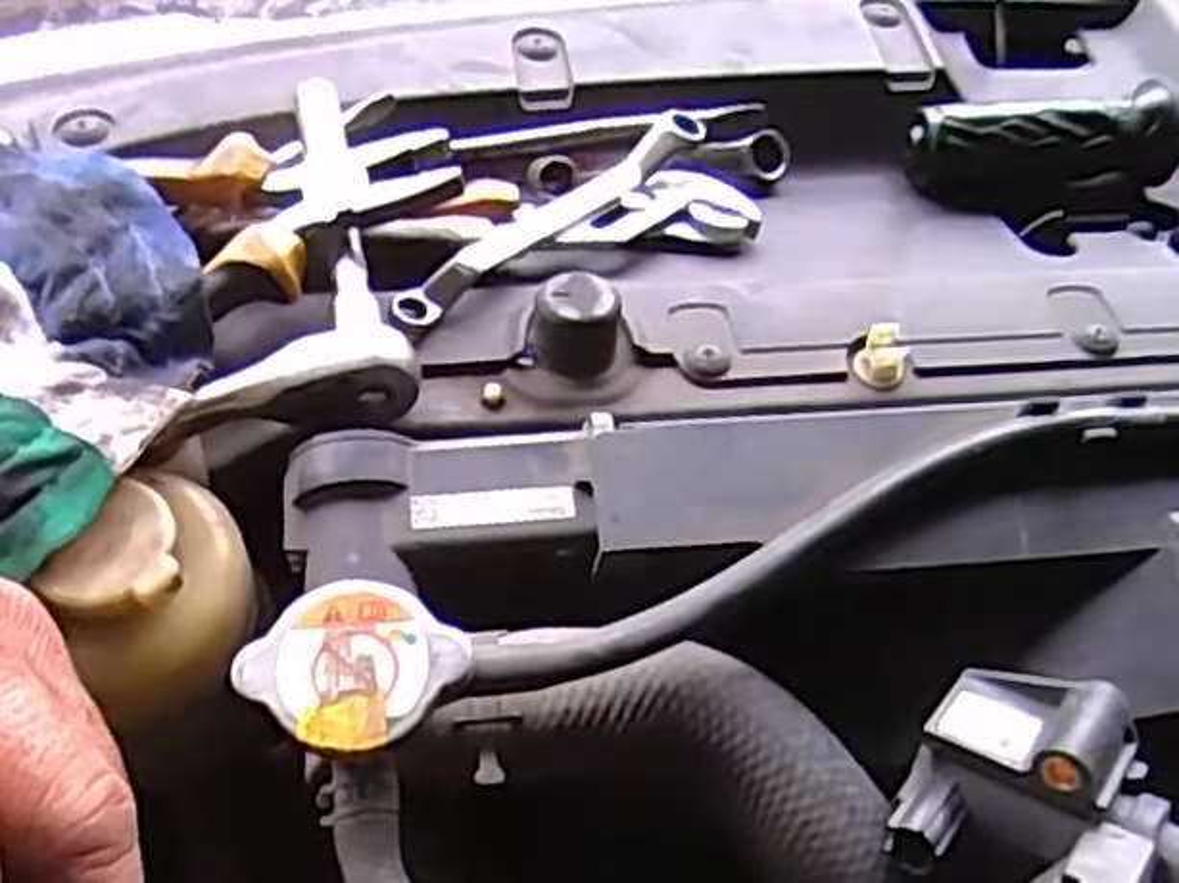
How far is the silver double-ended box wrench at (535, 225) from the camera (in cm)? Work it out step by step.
Edge pixels: (393, 323), (700, 121)
Actual size parallel to the image plane: about 14.0 cm
Apparent size = sqrt((700 - 393)^2 + (323 - 121)^2) = 367 px
Focal length: about 1200 px
Depth = focal length * actual size / apparent size = 1200 * 14.0 / 367 = 45.8 cm
